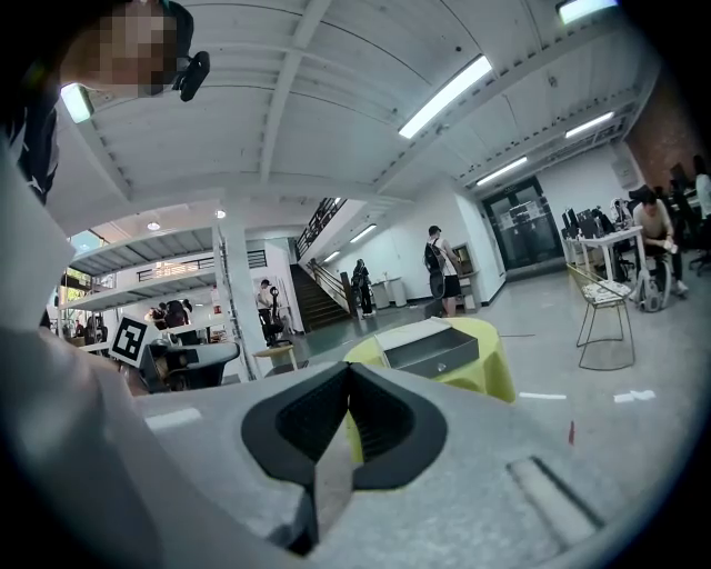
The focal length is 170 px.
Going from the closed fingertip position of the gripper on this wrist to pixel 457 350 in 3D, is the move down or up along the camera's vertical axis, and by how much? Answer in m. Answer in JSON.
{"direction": "down", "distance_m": 0.122}

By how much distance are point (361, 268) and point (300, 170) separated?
8.387 ft

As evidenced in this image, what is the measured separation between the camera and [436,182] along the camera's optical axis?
3191mm

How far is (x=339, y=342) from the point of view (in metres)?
2.506

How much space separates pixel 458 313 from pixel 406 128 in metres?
3.040

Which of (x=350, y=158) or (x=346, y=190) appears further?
(x=346, y=190)

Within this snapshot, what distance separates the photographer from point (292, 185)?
222.6 cm

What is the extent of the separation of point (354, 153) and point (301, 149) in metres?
0.800

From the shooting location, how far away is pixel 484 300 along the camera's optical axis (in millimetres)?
2802

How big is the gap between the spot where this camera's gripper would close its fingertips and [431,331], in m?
0.475

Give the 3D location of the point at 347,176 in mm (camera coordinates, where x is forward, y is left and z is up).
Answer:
(2666, 83, 1834)

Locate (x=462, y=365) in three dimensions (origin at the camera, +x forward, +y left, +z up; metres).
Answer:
(0.358, -0.283, -0.216)

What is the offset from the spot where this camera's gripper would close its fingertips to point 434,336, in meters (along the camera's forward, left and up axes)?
(0.377, -0.268, -0.122)

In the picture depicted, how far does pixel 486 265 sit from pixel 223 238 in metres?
4.643

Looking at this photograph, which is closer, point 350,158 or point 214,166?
point 214,166

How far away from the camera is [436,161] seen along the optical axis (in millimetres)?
2638

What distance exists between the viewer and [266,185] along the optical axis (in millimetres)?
2016

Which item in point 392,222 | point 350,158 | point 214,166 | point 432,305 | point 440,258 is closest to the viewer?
point 214,166

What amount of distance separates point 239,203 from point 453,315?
3813 mm

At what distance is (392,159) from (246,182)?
2.314 metres

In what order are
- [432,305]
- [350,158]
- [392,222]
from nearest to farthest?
[350,158], [432,305], [392,222]

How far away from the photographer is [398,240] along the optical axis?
437.5cm

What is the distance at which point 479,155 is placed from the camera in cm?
245.4

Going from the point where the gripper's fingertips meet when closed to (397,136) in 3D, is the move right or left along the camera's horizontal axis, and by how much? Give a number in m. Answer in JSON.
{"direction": "right", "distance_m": 0.654}

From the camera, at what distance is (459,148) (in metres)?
2.272

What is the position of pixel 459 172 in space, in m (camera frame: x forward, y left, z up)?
(3.092, -2.477, 2.491)

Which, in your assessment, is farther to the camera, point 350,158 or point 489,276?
point 489,276
